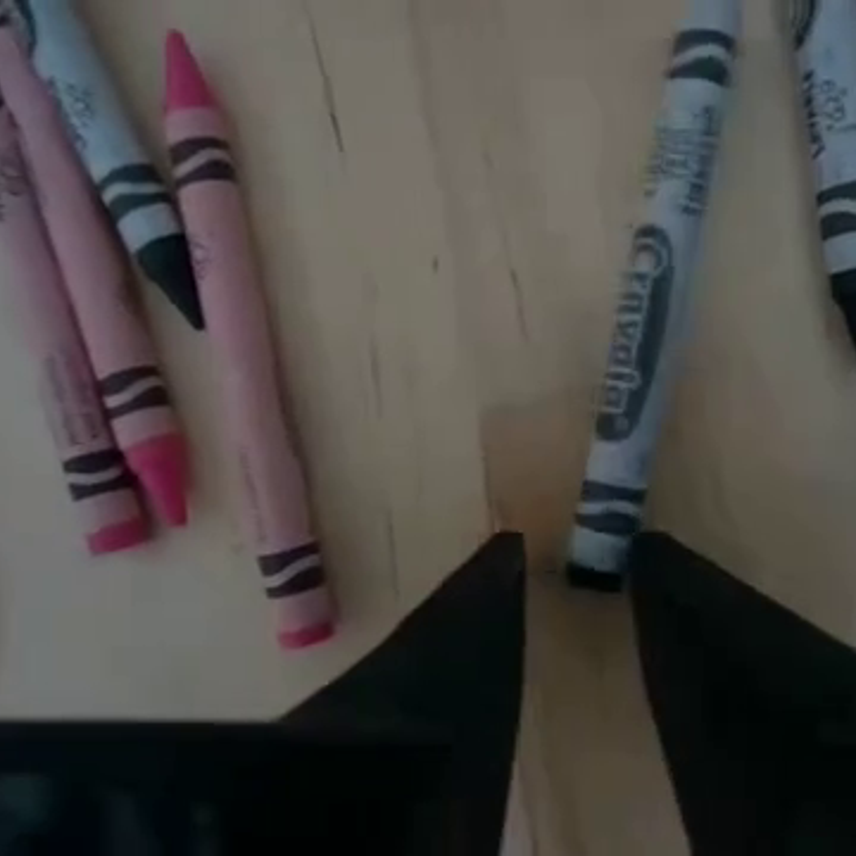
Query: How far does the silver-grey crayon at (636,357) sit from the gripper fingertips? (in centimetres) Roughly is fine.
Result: approx. 3 centimeters
